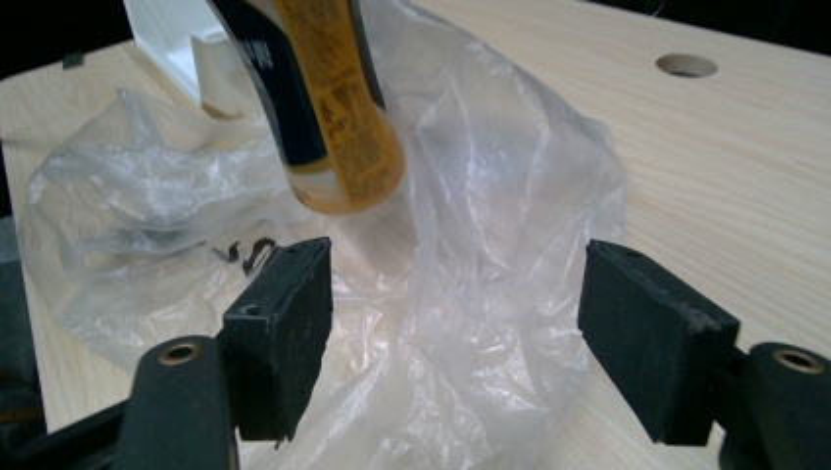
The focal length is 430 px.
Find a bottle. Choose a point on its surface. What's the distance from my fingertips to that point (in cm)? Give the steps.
Where the fingertips would meet: pixel (448, 260), depth ≈ 11.2 cm
Bottle: pixel (328, 108), depth ≈ 17.0 cm
Ahead = object depth - fingertip depth = 17.0 - 11.2 = 5.8 cm
Right of the fingertips ≈ -4.3 cm
Down from the fingertips ≈ -5.7 cm
Straight-line distance = √(ahead² + right² + down²) = √(5.8² + (-4.3)² + (-5.7)²) = 9.2 cm
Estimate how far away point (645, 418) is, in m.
0.077
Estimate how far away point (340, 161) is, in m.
0.186
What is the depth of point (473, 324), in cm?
19.9
